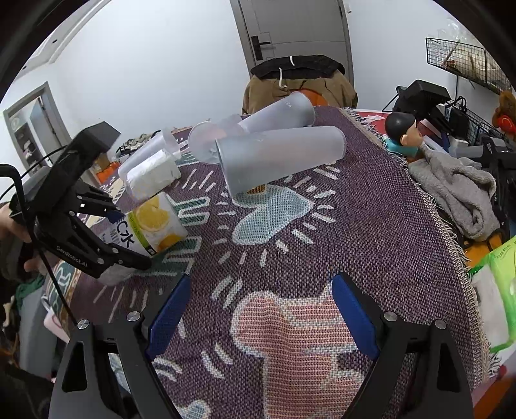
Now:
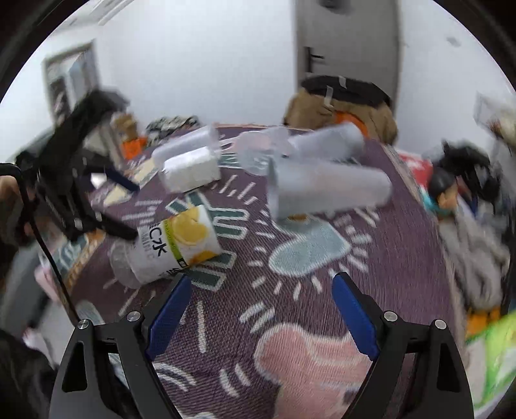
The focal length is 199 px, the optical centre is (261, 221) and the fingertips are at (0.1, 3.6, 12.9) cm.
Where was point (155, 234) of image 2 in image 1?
[122, 227]
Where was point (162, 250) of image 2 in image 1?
[130, 241]
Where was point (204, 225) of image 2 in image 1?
[165, 210]
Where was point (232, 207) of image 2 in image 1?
[194, 198]
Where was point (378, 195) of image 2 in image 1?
[335, 150]
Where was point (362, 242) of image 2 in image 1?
[326, 197]
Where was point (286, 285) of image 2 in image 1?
[251, 254]
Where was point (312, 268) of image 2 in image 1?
[276, 232]
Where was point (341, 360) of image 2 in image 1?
[323, 320]
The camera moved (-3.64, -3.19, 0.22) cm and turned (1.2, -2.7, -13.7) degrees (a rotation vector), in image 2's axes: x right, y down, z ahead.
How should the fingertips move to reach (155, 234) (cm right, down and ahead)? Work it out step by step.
Match in image 1: (122, 227)
Lens distortion: too large to triangulate
Depth by eye ≈ 19.1 cm
Right of the camera ≈ -11.3 cm
Down from the camera ≈ 1.4 cm
From the fingertips = (right, down, depth) - fingertips = (-11.3, 1.4, 19.1) - (0.1, 3.6, 12.9) = (-11.4, -2.2, 6.2) cm
Between the fingers? no
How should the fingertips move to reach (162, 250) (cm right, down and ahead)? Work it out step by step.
Match in image 1: (130, 241)
Lens distortion: too large to triangulate
Depth by eye ≈ 18.9 cm
Right of the camera ≈ -10.3 cm
Down from the camera ≈ 3.0 cm
From the fingertips = (right, down, depth) - fingertips = (-10.3, 3.0, 18.9) - (0.1, 3.6, 12.9) = (-10.4, -0.6, 6.0) cm
Between the fingers? no
